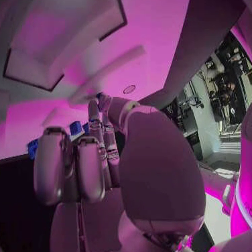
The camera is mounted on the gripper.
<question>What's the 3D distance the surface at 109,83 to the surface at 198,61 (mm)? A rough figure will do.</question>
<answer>207 mm</answer>
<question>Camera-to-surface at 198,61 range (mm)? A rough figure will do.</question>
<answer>151 mm</answer>
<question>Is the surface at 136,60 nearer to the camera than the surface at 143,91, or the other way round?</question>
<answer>the surface at 136,60</answer>
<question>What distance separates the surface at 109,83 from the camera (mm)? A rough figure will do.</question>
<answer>111 mm</answer>
